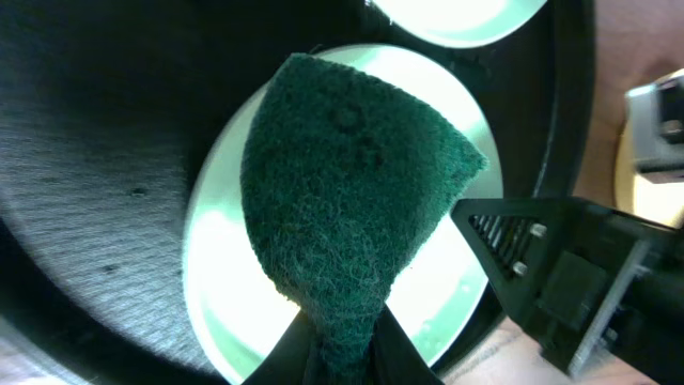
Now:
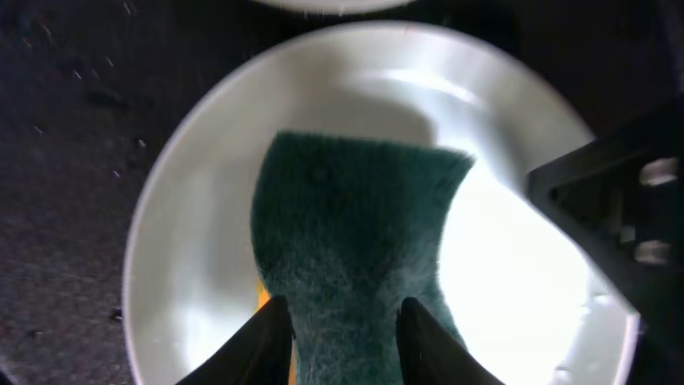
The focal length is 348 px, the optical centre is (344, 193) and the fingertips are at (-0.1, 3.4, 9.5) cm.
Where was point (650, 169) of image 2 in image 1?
[537, 227]
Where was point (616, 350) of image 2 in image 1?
[462, 315]
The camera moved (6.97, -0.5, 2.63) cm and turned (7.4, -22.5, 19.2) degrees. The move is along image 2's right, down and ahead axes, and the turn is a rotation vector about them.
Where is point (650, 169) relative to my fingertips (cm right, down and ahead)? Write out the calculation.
Same point in image 1: (537, 227)
Lens distortion: small
Corrected for the turn = (537, 227) rotated by (-7.4, 22.5, -19.2) degrees = (793, 173)
Parallax in x = 793 - 650 = 143 px
Pixels from centre = 793 - 344 = 449 px
Depth = (focal length × move right - pixels from centre × move ahead) / parallax = (348 × 6.97 - 449 × 2.63) / 143 = (2425.56 - 1180.87) / 143 = 1244.69 / 143 = 8.7 cm
Right of the camera = (x - centre x) × depth / focal length = (650 - 344) × 8.7 / 348 = 7.6 cm
Down from the camera = (y - centre y) × depth / focal length = (169 - 193) × 8.7 / 348 = -0.6 cm
From the fingertips = (right, down, depth) - fingertips = (7.6, -0.6, 8.7) - (-0.1, 3.4, 9.5) = (7.7, -4.0, -0.8) cm
Would closing now pinch that exact spot? no
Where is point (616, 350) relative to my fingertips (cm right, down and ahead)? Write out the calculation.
Same point in image 1: (462, 315)
Lens distortion: small
Corrected for the turn = (462, 315) rotated by (-7.4, 22.5, -19.2) degrees = (722, 322)
Parallax in x = 722 - 616 = 106 px
Pixels from centre = 722 - 344 = 378 px
Depth = (focal length × move right - pixels from centre × move ahead) / parallax = (348 × 6.97 - 378 × 2.63) / 106 = (2425.56 - 994.14) / 106 = 1431.42 / 106 = 13.5 cm
Right of the camera ≈ 10.7 cm
Down from the camera ≈ 6.2 cm
From the fingertips = (right, down, depth) - fingertips = (10.7, 6.2, 13.5) - (-0.1, 3.4, 9.5) = (10.8, 2.8, 4.0) cm
Would closing now pinch that exact spot? no
